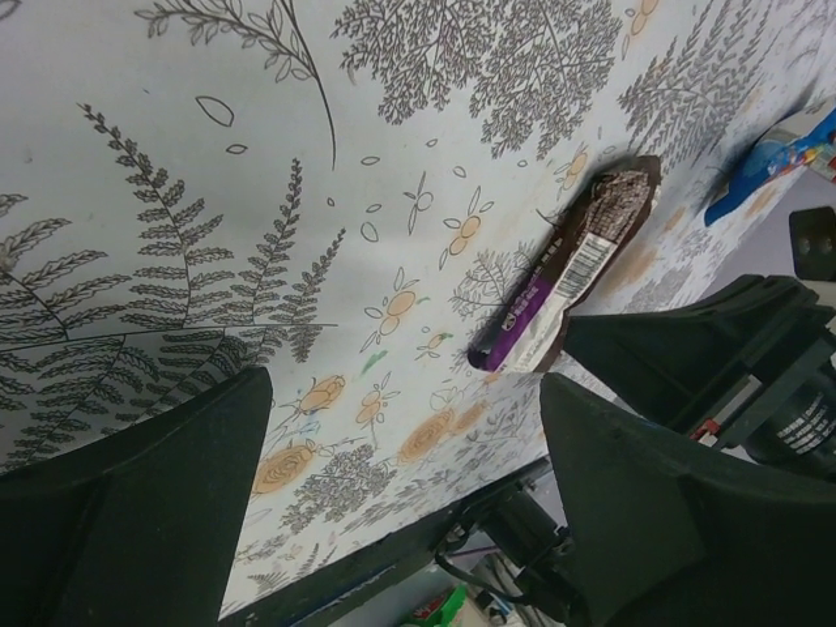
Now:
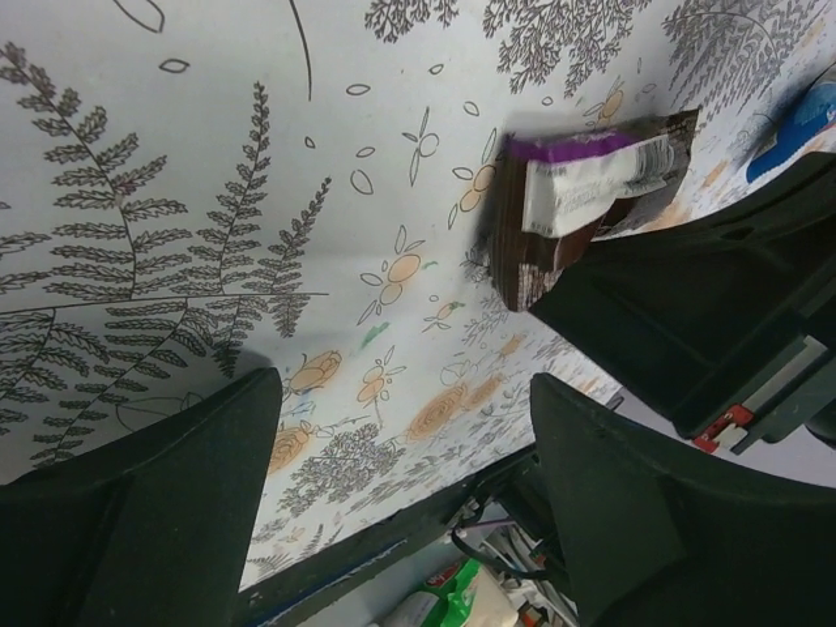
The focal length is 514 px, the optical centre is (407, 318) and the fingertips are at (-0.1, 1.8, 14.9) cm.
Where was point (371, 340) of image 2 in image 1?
[371, 366]
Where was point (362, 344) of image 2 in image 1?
[363, 369]
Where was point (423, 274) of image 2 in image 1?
[417, 309]
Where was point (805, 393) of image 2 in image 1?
[751, 412]
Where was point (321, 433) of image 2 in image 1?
[323, 451]
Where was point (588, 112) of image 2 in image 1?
[557, 171]
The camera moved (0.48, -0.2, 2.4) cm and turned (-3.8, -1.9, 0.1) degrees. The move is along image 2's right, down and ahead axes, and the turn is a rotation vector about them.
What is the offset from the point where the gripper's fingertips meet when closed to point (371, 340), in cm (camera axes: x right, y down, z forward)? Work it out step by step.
Match in image 1: (371, 366)
Lens distortion: small
With the camera's turn undone = (371, 366) rotated by (3.8, 1.9, -0.1) degrees = (388, 332)
Parallax in x = 388 - 371 = 17 px
Pixels from centre = 388 - 407 = -19 px
Depth = (focal length * move right - pixels from centre * move ahead) / parallax = (514 * 0.48 - (-19) * 2.4) / 17 = (246.72 - (-45.6)) / 17 = 292.32 / 17 = 17.2 cm
Right of the camera = (x - centre x) * depth / focal length = (371 - 407) * 17.2 / 514 = -1.2 cm
Down from the camera = (y - centre y) * depth / focal length = (340 - 318) * 17.2 / 514 = 0.7 cm
From the fingertips = (right, down, depth) - fingertips = (-1.2, 0.7, 17.2) - (-0.1, 1.8, 14.9) = (-1.1, -1.1, 2.3) cm
Would closing now pinch that exact spot? no
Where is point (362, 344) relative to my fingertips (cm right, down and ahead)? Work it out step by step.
Match in image 1: (363, 369)
Lens distortion: small
With the camera's turn undone = (363, 369) rotated by (3.8, 1.9, -0.1) degrees = (380, 335)
Parallax in x = 380 - 362 = 18 px
Pixels from centre = 380 - 407 = -27 px
Depth = (focal length * move right - pixels from centre * move ahead) / parallax = (514 * 0.48 - (-27) * 2.4) / 18 = (246.72 - (-64.8)) / 18 = 311.52 / 18 = 17.3 cm
Right of the camera = (x - centre x) * depth / focal length = (362 - 407) * 17.3 / 514 = -1.5 cm
Down from the camera = (y - centre y) * depth / focal length = (344 - 318) * 17.3 / 514 = 0.9 cm
From the fingertips = (right, down, depth) - fingertips = (-1.5, 0.9, 17.3) - (-0.1, 1.8, 14.9) = (-1.4, -0.9, 2.4) cm
Would closing now pinch that exact spot? no
